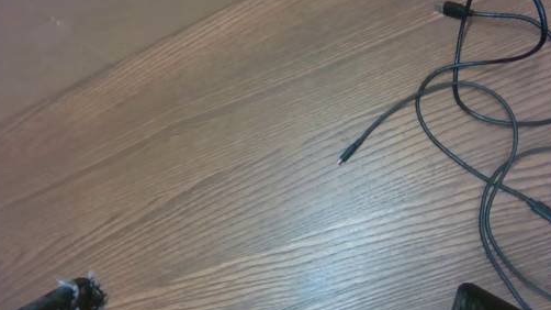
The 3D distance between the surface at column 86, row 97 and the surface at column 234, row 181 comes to 33 cm.
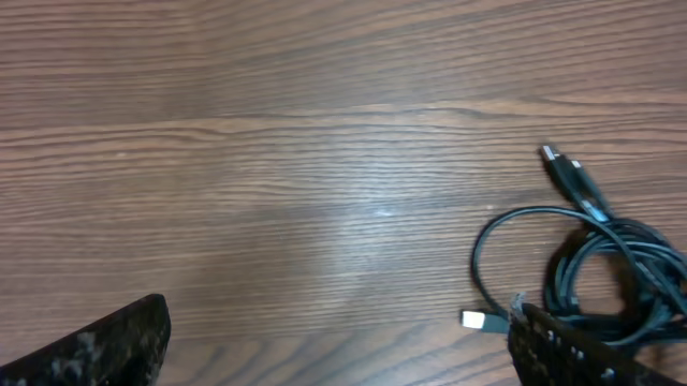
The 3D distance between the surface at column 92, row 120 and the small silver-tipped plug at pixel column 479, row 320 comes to 31 cm.
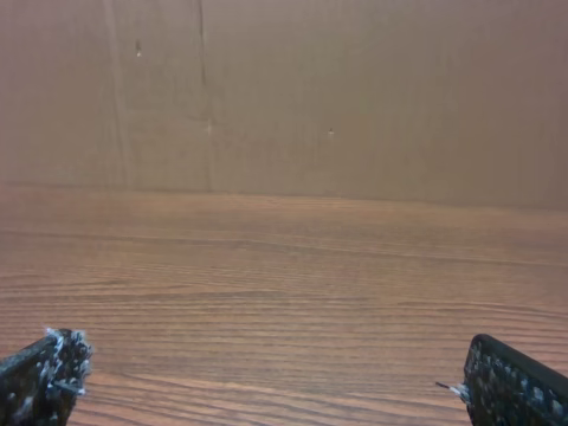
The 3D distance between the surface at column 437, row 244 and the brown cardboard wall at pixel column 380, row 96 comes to 23 cm.
